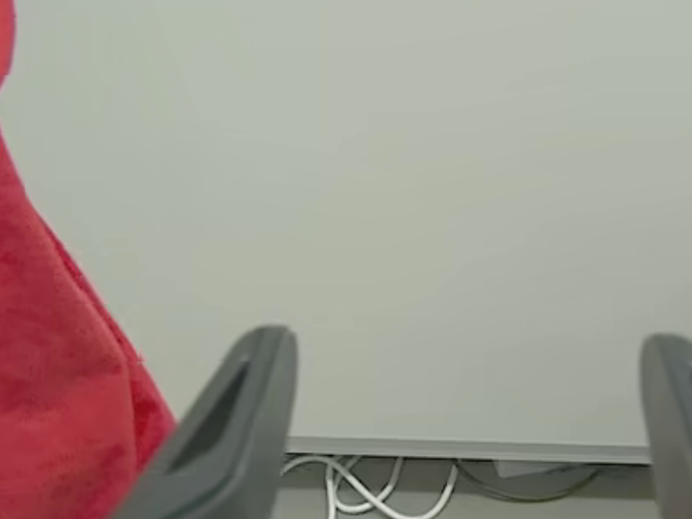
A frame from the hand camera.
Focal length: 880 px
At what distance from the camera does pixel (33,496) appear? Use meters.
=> Maybe 0.22 m.
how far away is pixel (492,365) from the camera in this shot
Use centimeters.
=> 81 cm.
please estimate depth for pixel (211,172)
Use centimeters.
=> The depth is 80 cm.
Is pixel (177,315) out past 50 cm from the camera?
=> Yes
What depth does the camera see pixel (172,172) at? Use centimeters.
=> The camera is 81 cm from pixel (172,172).
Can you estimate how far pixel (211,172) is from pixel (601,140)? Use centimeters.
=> Approximately 34 cm.
